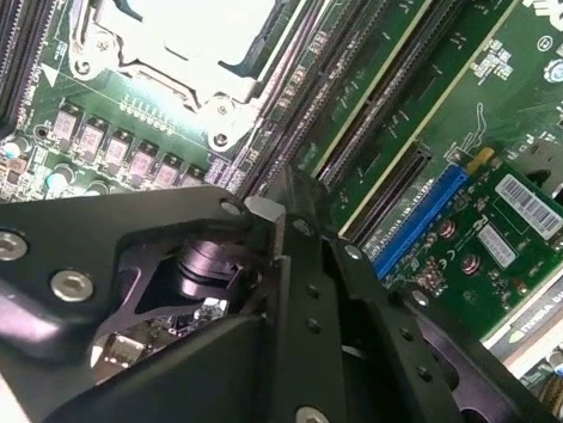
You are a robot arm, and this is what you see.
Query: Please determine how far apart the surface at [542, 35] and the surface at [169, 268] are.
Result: Around 14.9 centimetres, point to point.
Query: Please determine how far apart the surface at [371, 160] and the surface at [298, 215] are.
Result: Around 5.0 centimetres, point to point.
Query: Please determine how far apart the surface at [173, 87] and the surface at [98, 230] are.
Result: Around 9.6 centimetres, point to point.
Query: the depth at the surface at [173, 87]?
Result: About 16.8 centimetres.
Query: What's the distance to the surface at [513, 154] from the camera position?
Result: The camera is 18.6 centimetres from the surface at [513, 154].
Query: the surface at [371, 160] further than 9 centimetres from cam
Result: Yes
